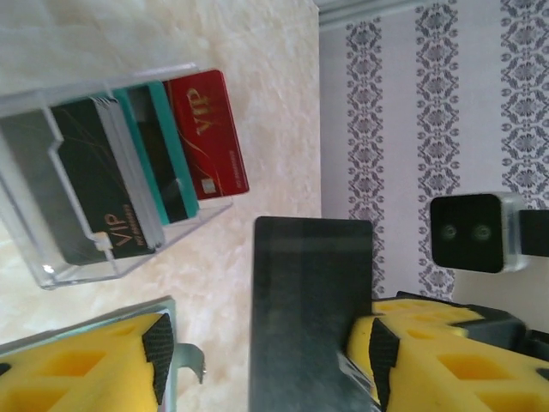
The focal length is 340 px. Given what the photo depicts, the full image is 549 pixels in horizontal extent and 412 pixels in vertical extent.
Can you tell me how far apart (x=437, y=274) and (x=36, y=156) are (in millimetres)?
643

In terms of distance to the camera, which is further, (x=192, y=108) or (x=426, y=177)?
(x=426, y=177)

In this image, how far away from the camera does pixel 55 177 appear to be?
0.599ft

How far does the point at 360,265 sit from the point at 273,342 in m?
0.044

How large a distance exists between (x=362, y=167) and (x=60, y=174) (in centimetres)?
59.7

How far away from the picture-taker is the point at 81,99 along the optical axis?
0.531 ft

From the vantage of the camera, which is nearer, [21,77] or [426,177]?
[21,77]

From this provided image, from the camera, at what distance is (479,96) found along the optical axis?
0.590 meters

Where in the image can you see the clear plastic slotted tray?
(81,273)

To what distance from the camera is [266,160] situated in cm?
44.8

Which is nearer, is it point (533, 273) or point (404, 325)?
point (404, 325)

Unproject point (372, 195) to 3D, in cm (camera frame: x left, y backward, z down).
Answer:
(-20.8, -67.7, -2.7)

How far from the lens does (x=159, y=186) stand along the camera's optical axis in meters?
0.209

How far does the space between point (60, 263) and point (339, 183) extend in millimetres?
578

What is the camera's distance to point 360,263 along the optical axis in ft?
0.424

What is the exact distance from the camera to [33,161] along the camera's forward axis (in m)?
0.179

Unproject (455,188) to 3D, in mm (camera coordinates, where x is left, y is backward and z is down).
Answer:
(-339, -610, -37)

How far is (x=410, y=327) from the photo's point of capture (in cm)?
8.2
